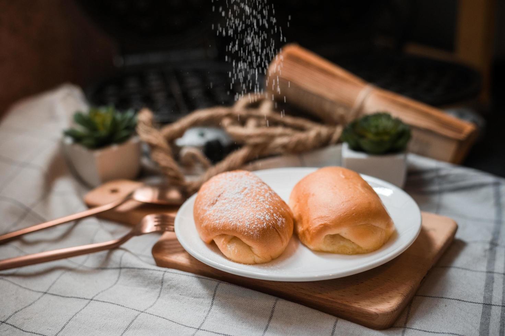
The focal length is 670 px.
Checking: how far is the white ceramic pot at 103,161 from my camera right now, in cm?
Estimated at 70.8 centimeters.
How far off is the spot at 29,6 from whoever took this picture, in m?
Looks like 0.915 meters.
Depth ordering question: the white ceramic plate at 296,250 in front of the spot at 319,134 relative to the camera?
Yes.
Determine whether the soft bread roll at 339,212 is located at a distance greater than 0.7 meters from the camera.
No.
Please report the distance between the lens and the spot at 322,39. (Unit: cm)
I'd say 103.2 centimeters.
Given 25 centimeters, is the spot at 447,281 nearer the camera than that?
No.
